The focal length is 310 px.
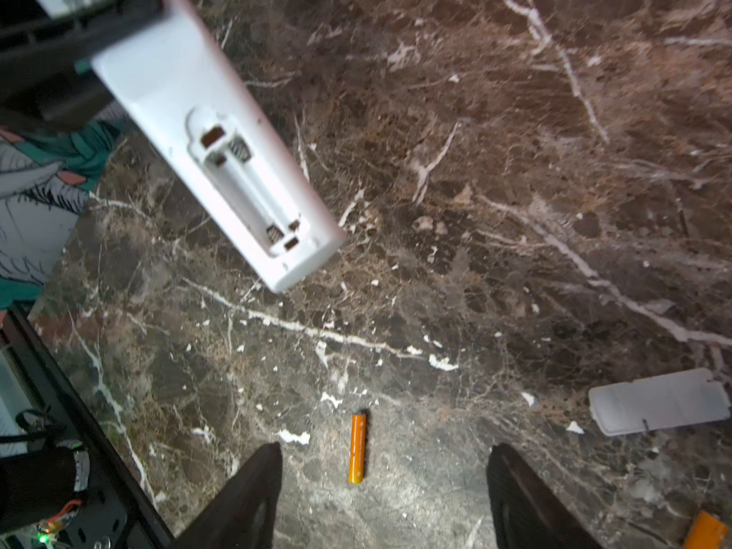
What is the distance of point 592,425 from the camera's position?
0.568 ft

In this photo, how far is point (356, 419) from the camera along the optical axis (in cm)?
22.6

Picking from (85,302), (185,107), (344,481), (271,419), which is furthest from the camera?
(85,302)

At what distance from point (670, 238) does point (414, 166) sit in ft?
0.58

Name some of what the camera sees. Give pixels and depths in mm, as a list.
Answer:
- loose white cover (659, 401): 161 mm

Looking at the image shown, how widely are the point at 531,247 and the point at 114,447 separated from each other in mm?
449

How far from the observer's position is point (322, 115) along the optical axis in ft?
1.05

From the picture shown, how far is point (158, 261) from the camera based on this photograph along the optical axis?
1.237ft

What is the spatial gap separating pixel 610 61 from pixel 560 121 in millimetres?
50

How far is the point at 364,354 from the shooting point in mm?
243

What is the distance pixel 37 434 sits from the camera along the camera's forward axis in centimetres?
32.3

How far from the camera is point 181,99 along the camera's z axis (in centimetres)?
14.3

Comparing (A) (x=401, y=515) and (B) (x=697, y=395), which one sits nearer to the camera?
(B) (x=697, y=395)

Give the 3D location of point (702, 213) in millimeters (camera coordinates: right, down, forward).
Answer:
(200, -34, 173)

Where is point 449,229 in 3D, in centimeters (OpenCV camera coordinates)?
(6.5, -3.2, 23.7)

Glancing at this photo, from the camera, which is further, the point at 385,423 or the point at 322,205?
the point at 385,423

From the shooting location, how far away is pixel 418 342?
0.23 meters

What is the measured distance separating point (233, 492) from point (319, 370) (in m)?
0.19
